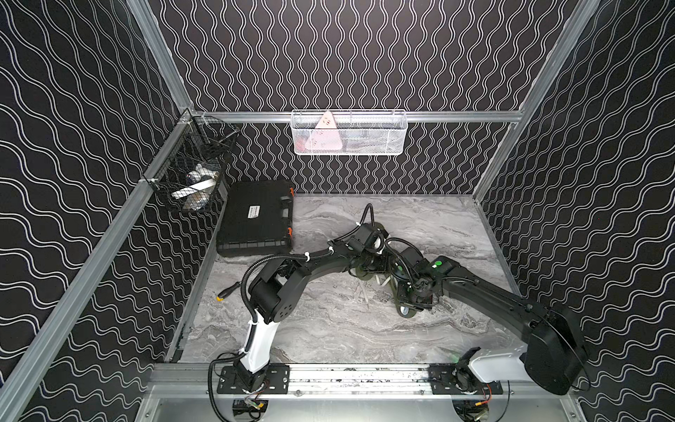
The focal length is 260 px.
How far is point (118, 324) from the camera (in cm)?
65.0
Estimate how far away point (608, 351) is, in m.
0.639
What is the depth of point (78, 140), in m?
0.546
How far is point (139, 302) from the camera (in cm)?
71.3
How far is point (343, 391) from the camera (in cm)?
75.1
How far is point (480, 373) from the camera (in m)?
0.623
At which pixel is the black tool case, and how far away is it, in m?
(257, 218), 1.054 m
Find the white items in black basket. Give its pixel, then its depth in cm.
(200, 181), 76.1 cm
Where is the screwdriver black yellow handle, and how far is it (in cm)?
(225, 292), 91.5 cm
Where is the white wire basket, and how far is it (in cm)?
(368, 136), 96.6 cm
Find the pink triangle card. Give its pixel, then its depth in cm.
(317, 139), 89.7 cm
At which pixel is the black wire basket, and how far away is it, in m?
(188, 173), 0.856 m
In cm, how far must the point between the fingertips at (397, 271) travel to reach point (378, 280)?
9.0
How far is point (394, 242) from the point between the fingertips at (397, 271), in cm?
12.1
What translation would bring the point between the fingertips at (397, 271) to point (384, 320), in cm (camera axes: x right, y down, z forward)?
-4.7, 15.8, -2.3
